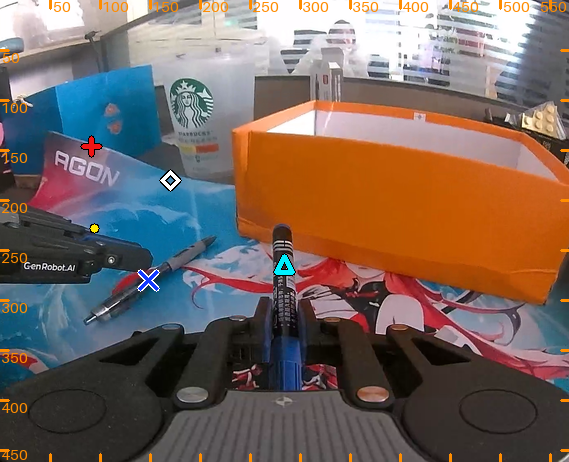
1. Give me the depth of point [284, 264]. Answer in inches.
It's about 5.9 inches away.
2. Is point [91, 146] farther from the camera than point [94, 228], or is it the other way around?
Point [91, 146] sits farther back.
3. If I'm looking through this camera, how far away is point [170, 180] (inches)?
16.8 inches from the camera.
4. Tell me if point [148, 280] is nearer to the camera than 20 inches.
yep
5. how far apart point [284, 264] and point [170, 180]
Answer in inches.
That's roughly 13.2 inches.
